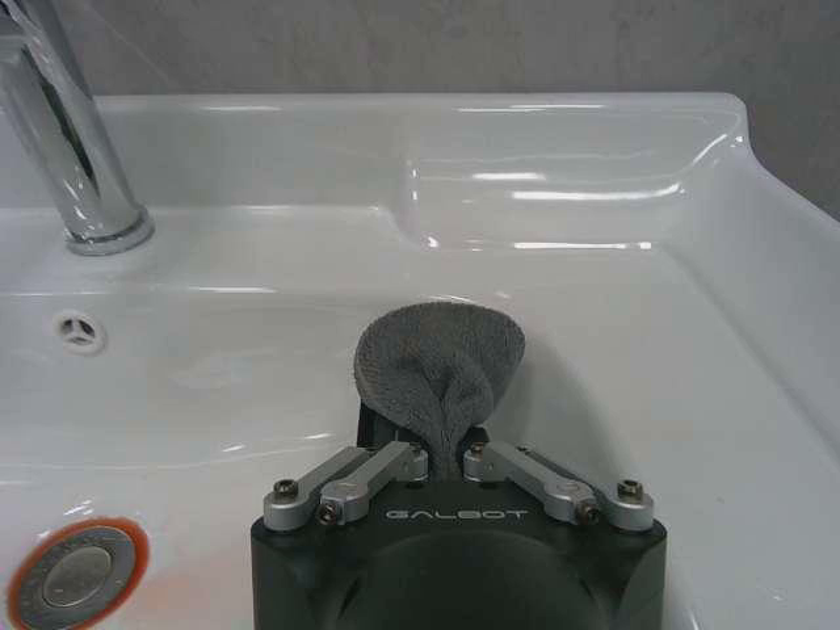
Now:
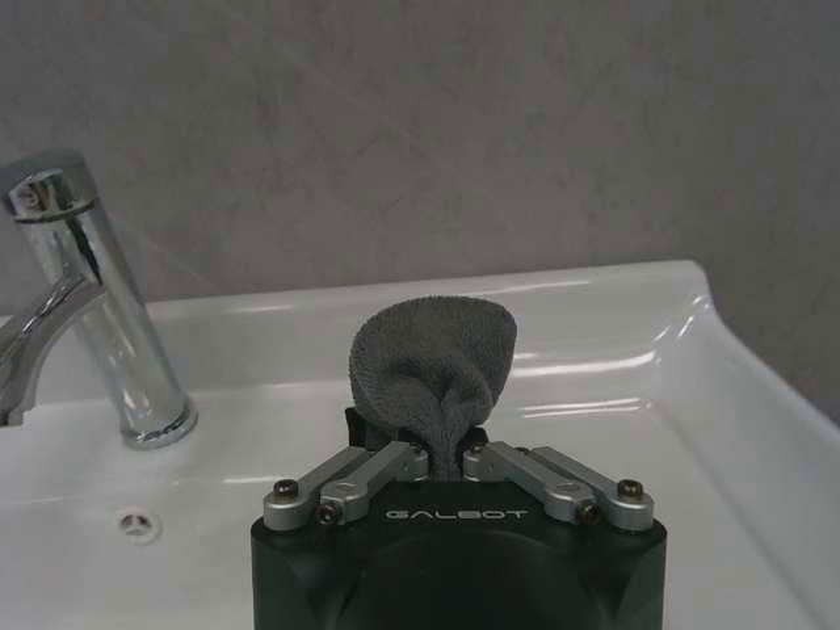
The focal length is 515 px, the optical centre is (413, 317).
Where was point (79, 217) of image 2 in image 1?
out of view
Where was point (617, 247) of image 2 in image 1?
[647, 69]
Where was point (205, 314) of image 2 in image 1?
[162, 110]
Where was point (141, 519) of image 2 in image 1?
[83, 325]
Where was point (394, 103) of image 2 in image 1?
out of view
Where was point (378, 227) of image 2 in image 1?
[369, 16]
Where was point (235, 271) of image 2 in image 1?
[198, 61]
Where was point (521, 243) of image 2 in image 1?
[536, 54]
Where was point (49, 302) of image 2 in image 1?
out of view
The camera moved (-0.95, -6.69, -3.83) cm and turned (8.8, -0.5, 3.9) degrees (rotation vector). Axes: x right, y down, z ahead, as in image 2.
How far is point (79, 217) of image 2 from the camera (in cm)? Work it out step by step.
Same point in image 1: out of view, so can't triangulate
Depth ~ 26.8 cm
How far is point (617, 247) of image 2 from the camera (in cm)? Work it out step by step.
Same point in image 1: (647, 69)
Lens distortion: small
With the camera's turn undone = (647, 69) rotated by (-8.8, 0.5, -3.9) degrees = (624, 145)
Disparity in y = 145 - 247 = -102 px
Pixels from centre = 145 - 317 = -172 px
Depth = (focal length * move down - pixels from centre * move ahead) / disparity = (515 * (-6.69) - (-172) * (-3.83)) / (-102) = (-3445.35 - 658.76) / (-102) = -4104.11 / (-102) = 40.2 cm
